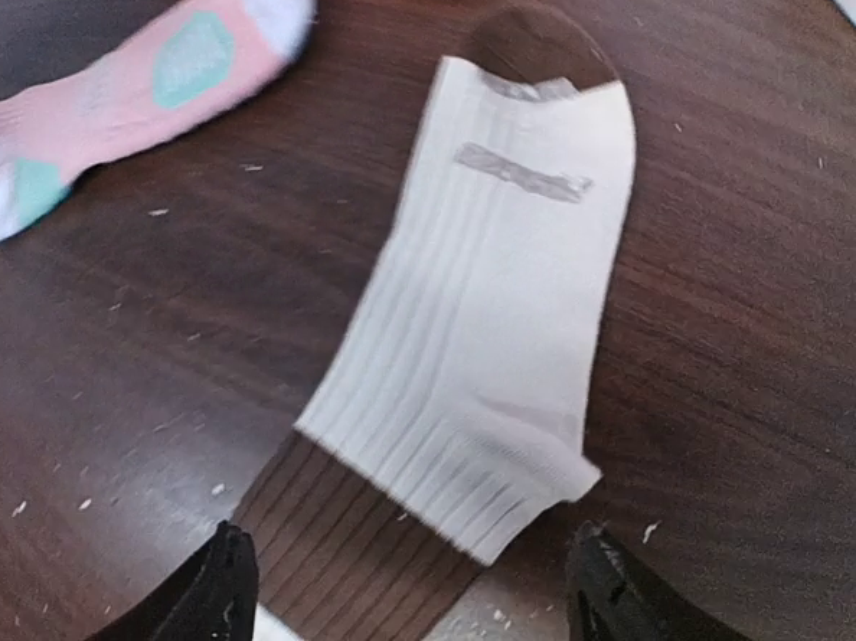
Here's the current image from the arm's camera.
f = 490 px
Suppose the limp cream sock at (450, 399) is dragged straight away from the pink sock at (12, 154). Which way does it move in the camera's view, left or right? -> right
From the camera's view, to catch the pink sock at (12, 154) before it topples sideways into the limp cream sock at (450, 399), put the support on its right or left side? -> right
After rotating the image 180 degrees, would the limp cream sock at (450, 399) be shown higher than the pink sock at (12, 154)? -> yes
